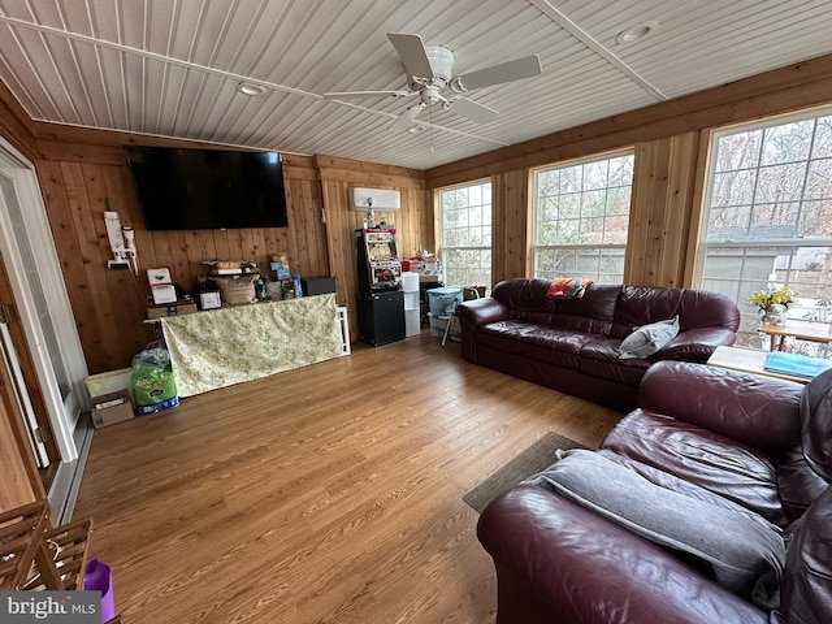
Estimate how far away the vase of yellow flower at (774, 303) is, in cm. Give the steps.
Edge pixels: (749, 300), (794, 300)
Physical span ≈ 33.7 cm
Span in pixels = 794 − 749 = 45 px
Focal length ≈ 330 px
Depth = focal length × physical span / span in pixels = 330 × 33.7 / 45 = 247.1 cm
